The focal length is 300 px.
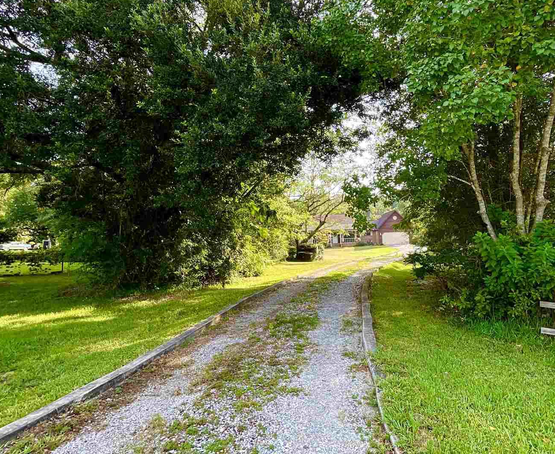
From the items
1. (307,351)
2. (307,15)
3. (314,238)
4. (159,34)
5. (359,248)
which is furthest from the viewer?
(359,248)

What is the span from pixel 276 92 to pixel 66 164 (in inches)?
220

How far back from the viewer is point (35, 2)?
6853mm

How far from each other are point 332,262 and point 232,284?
11.6 m

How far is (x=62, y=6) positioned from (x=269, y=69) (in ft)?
14.7

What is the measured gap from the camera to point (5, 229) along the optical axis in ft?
45.6

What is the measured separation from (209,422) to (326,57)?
7889mm

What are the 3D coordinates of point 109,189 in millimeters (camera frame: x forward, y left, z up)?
(9902, 5361, 1203)

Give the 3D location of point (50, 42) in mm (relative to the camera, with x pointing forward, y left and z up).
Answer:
(6702, 4928, 4018)

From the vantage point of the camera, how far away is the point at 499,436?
8.69ft

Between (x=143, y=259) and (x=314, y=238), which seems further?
(x=314, y=238)

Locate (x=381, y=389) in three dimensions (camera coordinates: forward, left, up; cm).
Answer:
(362, -126, -195)

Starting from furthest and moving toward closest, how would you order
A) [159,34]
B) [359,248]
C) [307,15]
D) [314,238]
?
1. [359,248]
2. [314,238]
3. [307,15]
4. [159,34]

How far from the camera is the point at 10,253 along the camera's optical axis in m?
14.6

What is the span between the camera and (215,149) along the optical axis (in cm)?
709

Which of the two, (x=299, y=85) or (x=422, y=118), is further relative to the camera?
(x=299, y=85)

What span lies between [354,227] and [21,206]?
15266 millimetres

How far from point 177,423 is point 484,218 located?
6.22 metres

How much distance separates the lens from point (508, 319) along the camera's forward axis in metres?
5.38

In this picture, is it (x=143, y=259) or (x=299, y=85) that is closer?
(x=299, y=85)

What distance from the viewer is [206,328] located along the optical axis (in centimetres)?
692

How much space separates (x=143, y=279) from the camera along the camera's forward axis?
36.4 ft

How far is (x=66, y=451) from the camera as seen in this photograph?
2.98m
